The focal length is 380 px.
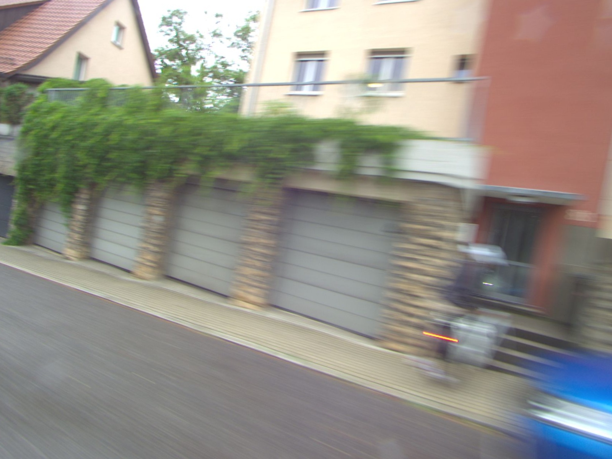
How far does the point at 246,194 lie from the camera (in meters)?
7.54

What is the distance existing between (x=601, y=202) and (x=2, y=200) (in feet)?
55.4

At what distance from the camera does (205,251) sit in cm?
794

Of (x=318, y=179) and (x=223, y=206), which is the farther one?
(x=223, y=206)

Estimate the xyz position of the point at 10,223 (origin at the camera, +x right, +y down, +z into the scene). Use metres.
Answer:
(-9.09, -0.18, 11.19)

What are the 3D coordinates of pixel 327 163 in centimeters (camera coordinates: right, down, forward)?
(35, -105, 628)

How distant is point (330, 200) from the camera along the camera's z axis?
6717 mm

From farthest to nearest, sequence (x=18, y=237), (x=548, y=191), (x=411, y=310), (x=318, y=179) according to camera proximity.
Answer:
1. (x=18, y=237)
2. (x=548, y=191)
3. (x=318, y=179)
4. (x=411, y=310)

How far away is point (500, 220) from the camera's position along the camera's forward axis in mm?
8885

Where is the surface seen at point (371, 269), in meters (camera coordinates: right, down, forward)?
(1.08, 0.63, 6.24)

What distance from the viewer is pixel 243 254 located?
7.05m

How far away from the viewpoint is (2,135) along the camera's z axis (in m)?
12.0

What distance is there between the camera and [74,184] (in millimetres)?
9607

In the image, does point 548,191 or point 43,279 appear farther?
point 548,191

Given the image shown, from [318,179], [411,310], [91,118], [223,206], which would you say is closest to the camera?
[411,310]

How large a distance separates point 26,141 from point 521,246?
13.2 m

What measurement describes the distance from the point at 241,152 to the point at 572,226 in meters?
6.99

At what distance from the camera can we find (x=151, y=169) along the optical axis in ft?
26.3

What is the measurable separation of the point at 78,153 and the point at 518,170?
10.5 metres

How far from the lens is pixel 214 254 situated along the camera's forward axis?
7833 mm

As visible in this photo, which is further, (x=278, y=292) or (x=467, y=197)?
(x=278, y=292)

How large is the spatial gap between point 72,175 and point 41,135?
1.73 meters

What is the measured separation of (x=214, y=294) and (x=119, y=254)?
10.7 feet
